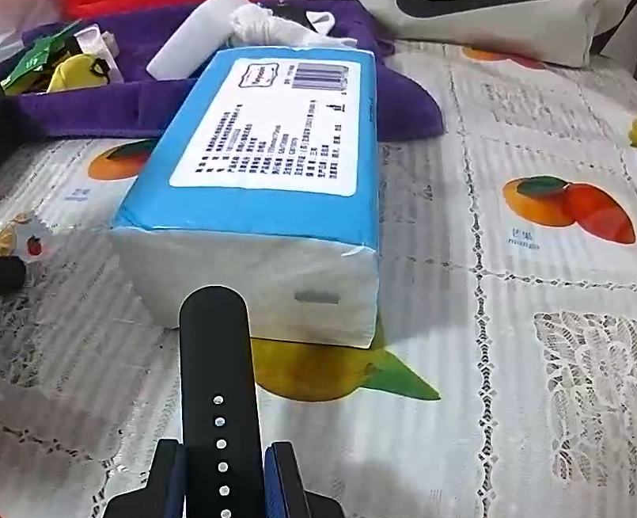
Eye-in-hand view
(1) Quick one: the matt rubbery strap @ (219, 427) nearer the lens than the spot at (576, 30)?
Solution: yes
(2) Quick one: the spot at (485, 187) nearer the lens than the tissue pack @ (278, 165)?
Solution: no
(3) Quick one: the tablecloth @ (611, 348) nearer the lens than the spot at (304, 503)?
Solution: no
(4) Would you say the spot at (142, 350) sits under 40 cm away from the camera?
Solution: yes
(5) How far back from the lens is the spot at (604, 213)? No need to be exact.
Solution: 25 cm
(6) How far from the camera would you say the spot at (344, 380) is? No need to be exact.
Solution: 17 cm
